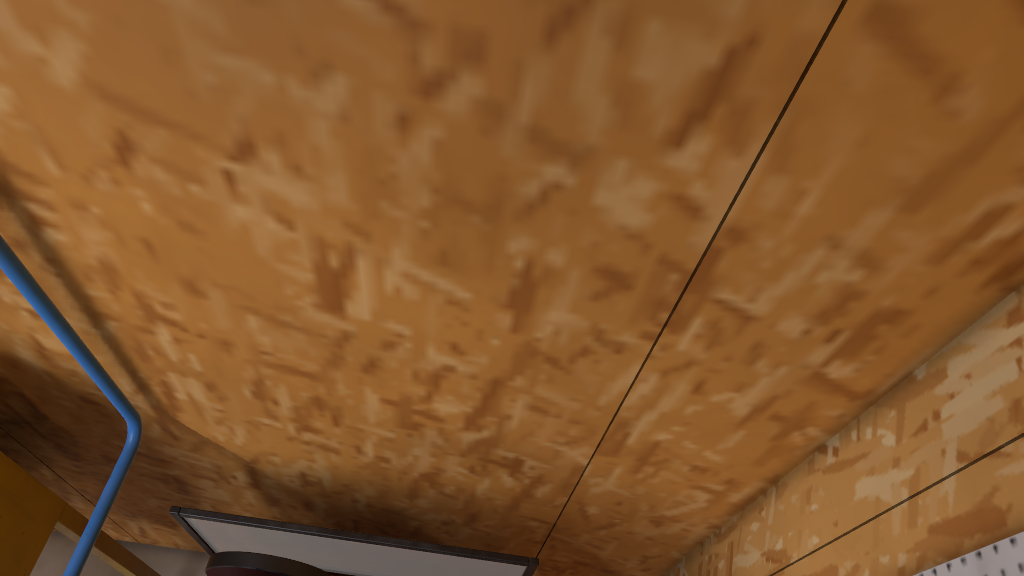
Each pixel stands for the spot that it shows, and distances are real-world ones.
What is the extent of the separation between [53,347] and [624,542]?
128.2 centimetres

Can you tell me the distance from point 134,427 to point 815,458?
121.3 cm

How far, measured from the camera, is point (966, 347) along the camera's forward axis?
818mm

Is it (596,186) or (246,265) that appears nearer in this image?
(596,186)

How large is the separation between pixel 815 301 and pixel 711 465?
0.517 m

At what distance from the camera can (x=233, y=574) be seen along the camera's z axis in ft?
4.460

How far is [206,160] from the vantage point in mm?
728

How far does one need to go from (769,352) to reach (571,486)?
617 mm

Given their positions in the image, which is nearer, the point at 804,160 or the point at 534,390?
the point at 804,160

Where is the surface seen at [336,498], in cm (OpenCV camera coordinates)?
(-42.2, 50.6, 161.3)

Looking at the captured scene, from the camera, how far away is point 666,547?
1.643m

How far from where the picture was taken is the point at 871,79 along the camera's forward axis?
1.851 feet

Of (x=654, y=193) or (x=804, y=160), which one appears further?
(x=654, y=193)

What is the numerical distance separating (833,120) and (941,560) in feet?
1.859

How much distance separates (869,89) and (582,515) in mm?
1180

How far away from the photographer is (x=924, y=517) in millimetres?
845

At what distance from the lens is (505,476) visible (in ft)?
4.526

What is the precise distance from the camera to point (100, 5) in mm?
587

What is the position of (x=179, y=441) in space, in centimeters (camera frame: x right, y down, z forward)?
(-70.4, 32.5, 141.9)

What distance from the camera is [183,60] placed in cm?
62.5

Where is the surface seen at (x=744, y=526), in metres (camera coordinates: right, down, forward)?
(0.474, 0.487, 1.368)

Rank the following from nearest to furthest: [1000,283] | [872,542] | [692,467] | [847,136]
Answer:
1. [847,136]
2. [1000,283]
3. [872,542]
4. [692,467]

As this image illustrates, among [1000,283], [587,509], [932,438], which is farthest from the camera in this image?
[587,509]
